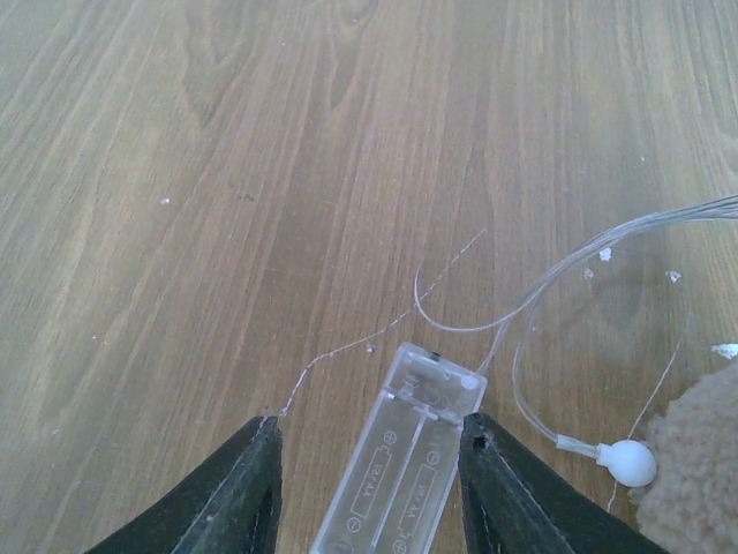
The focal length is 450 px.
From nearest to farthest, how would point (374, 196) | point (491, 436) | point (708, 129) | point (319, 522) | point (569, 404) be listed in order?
point (491, 436)
point (319, 522)
point (569, 404)
point (374, 196)
point (708, 129)

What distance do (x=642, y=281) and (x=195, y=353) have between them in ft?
0.62

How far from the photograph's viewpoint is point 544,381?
0.17 metres

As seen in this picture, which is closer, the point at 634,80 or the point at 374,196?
the point at 374,196

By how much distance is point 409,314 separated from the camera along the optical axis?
18.1 cm

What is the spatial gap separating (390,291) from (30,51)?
0.690 ft

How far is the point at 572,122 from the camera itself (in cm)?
22.8

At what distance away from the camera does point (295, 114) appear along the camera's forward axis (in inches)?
8.48

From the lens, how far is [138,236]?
0.18m

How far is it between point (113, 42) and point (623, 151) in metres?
0.26

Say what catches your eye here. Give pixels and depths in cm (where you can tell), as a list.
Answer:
- bulb (629, 462): 15.9 cm
- clear battery box (398, 473)

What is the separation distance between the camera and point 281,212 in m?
0.19

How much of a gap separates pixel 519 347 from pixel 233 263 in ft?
0.39

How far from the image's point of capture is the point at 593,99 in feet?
0.77

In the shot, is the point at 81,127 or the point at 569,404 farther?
the point at 81,127

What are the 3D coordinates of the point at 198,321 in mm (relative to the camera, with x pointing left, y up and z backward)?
(65, -15, -173)

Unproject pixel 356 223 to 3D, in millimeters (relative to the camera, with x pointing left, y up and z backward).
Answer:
(4, 25, -195)

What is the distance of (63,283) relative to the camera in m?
0.17
